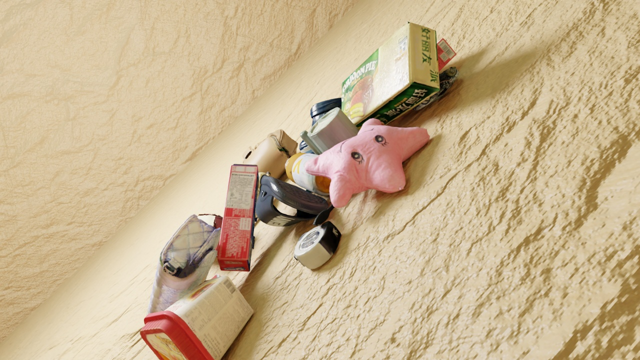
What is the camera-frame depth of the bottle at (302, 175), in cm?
87.0
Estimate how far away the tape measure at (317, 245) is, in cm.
68.0
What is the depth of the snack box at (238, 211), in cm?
86.8
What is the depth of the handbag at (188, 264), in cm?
77.8
